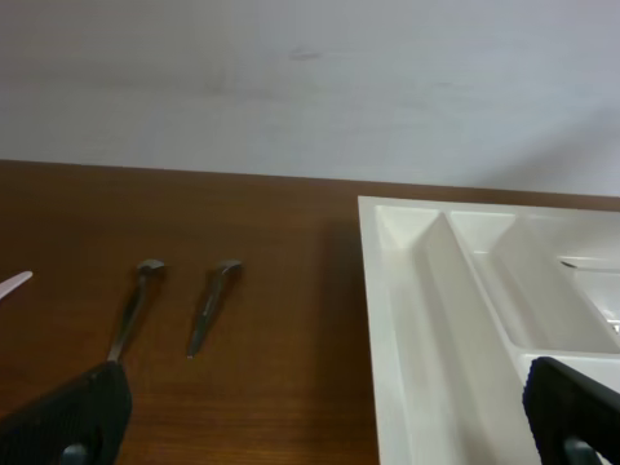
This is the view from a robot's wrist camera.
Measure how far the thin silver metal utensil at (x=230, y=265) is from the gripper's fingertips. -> 0.340 m
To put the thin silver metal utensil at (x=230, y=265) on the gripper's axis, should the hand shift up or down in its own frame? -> down
